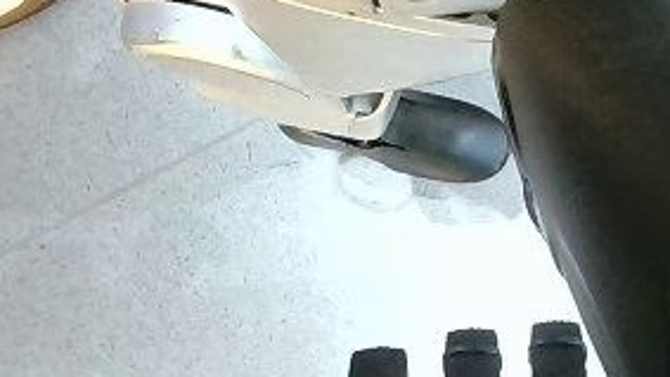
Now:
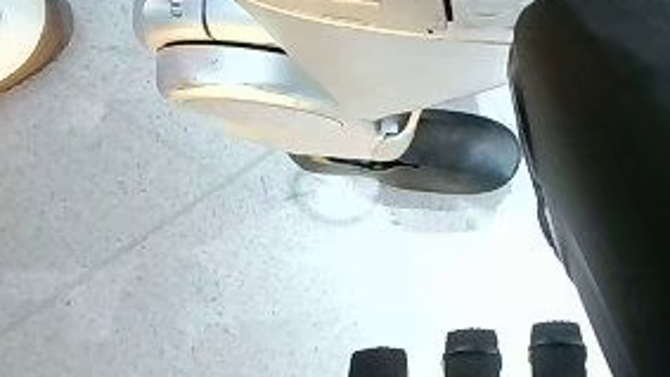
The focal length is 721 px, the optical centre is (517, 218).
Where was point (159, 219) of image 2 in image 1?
[141, 173]
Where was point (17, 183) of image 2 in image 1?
[4, 122]
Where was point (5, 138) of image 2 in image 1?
out of view
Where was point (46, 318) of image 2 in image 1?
[18, 260]
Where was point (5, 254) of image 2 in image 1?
out of view
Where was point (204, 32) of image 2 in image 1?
out of view
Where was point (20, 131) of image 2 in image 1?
[12, 70]
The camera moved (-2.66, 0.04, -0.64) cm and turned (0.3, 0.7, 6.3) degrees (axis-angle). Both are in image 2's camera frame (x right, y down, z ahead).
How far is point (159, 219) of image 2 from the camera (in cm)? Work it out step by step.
In image 1: (141, 173)
Lens distortion: small
Without the rotation = (141, 173) rotated by (-0.3, -0.7, -6.3) degrees = (127, 219)
Shift in x = 127 - 159 = -32 px
Pixels from centre = 127 - 517 = -390 px
Depth = (focal length × move right - pixels from centre × move ahead) / shift = (721 × (-2.66) - (-390) × (-0.64)) / (-32) = (-1917.86 - 249.6) / (-32) = -2167.46 / (-32) = 67.7 cm
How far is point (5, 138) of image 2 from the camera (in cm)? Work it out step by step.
In image 1: out of view, so can't triangulate
Estimated depth ≈ 66.6 cm
